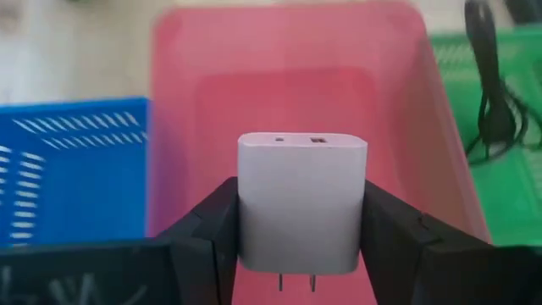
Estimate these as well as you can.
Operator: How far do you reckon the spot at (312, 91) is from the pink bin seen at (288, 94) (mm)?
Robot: 21
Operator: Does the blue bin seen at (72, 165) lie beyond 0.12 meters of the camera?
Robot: Yes
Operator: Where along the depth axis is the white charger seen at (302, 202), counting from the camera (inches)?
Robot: 3.3
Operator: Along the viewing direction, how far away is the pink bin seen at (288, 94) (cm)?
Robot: 24.1
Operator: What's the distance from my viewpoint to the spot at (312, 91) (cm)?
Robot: 24.3
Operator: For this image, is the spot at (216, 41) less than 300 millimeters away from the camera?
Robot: Yes
